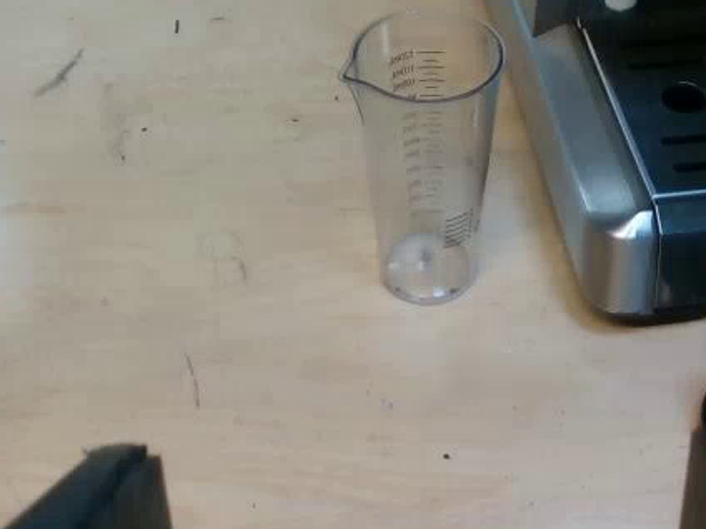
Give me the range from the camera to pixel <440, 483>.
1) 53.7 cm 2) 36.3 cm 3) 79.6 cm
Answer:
2
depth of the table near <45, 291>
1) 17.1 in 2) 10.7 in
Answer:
1
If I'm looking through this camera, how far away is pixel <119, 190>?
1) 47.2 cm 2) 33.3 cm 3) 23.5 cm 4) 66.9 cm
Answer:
1
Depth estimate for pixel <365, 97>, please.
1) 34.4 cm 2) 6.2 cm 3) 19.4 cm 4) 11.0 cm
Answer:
1
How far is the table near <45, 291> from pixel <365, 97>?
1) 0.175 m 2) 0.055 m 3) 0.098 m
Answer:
1
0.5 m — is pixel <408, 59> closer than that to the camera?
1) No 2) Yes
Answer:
2
